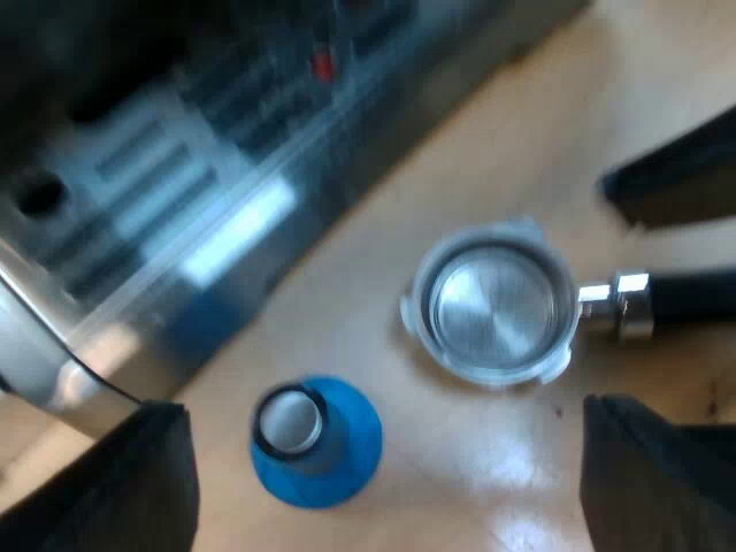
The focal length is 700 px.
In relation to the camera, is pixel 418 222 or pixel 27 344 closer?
pixel 27 344

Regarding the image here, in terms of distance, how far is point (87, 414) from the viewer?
242 millimetres

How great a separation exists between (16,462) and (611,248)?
10.16 inches

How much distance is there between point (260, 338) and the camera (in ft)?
0.96

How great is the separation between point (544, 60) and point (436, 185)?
0.09 meters

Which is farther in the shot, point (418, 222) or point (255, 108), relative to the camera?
point (418, 222)

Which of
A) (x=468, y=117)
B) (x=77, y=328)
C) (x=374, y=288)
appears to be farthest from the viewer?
(x=468, y=117)

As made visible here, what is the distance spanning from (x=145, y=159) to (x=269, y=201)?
51mm

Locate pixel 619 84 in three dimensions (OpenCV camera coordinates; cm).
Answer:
(11.3, -9.8, 32.9)

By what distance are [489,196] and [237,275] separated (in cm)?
12.2

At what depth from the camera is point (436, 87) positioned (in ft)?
0.92

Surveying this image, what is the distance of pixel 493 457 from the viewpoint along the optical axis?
27.3 cm

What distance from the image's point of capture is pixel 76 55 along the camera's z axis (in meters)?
0.28

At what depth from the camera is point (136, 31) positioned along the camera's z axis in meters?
0.29

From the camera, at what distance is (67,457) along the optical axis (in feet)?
0.92

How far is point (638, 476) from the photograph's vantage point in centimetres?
10.1

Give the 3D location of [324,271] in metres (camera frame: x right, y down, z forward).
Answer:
(-0.023, -0.009, 0.303)
